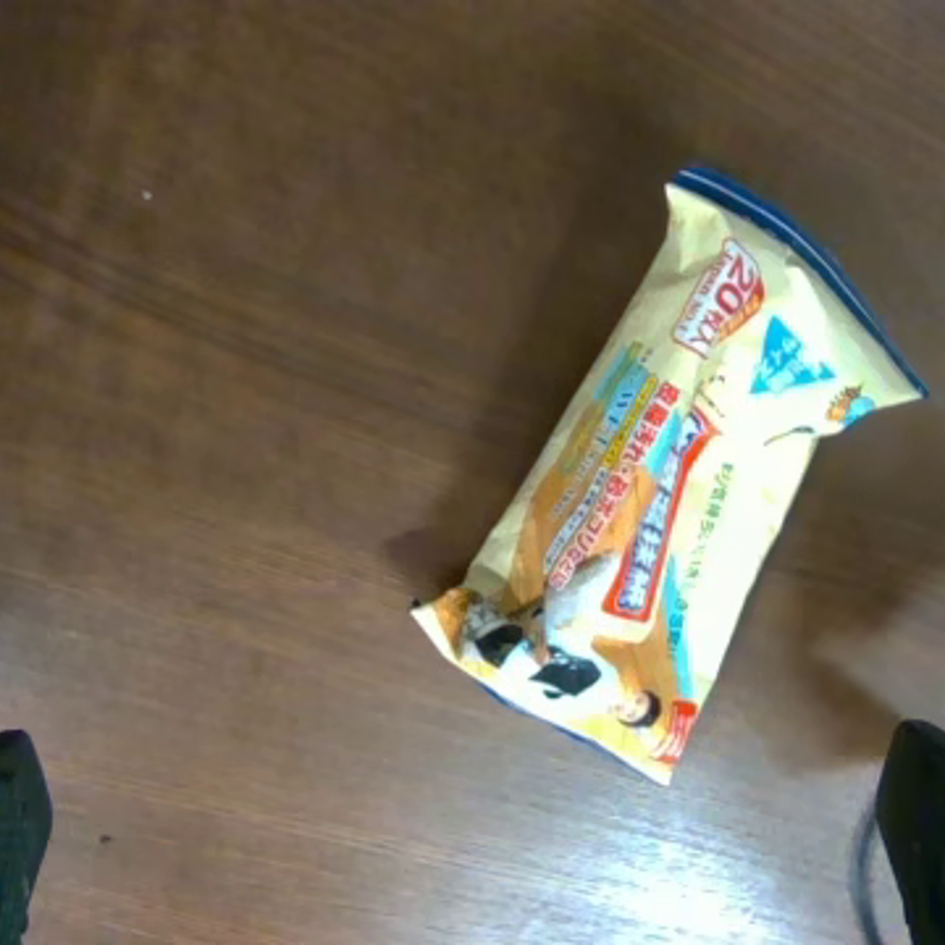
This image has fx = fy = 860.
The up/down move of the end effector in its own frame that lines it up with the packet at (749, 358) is 2.6cm down.
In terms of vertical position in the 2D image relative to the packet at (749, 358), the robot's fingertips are further down.
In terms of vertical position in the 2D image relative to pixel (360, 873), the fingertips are further up.
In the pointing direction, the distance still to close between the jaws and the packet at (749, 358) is 22.4cm.
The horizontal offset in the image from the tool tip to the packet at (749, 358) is 10.1cm right.
